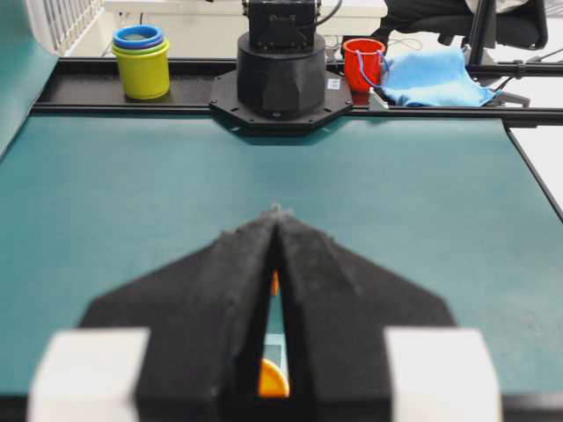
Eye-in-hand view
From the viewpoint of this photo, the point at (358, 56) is 86.9 cm away.
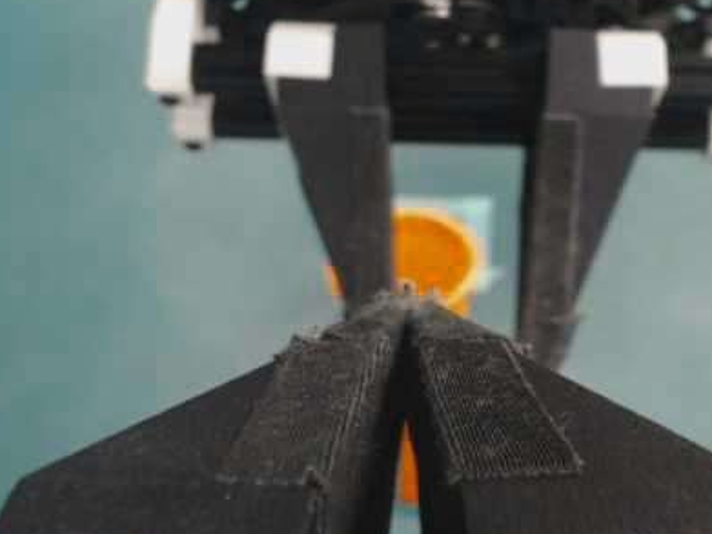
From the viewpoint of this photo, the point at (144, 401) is 47.0 cm away.
